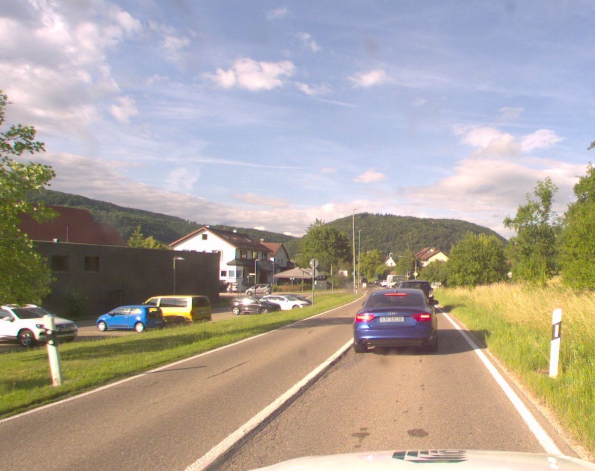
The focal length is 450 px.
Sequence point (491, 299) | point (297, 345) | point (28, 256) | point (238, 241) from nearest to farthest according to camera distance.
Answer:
point (297, 345), point (28, 256), point (491, 299), point (238, 241)

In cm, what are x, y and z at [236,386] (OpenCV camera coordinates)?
(-84, 222, 700)

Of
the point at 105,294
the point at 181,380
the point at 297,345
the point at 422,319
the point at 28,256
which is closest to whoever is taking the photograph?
the point at 181,380

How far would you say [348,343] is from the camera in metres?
11.1

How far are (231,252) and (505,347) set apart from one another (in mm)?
71958

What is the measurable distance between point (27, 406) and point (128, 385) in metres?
1.27

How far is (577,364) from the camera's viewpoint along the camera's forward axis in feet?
18.7

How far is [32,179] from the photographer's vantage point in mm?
13259

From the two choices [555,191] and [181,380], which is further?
[555,191]

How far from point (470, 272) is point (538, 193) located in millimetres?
21124

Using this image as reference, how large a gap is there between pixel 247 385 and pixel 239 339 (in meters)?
6.09

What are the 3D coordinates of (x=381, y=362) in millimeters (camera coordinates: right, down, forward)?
(1590, 2368, 8275)

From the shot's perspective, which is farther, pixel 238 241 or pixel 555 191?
pixel 238 241

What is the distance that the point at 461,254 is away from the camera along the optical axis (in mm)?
45625

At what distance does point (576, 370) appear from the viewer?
5.33 m

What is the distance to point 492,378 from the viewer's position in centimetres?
625

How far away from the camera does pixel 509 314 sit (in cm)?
1433

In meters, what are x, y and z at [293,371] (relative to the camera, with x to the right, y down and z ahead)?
(-0.03, 2.30, 7.86)

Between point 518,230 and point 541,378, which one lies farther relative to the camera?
point 518,230

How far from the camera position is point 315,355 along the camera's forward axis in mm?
9450

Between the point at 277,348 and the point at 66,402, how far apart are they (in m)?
4.75

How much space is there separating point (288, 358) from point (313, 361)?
68 centimetres

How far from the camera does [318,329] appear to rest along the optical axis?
14589mm
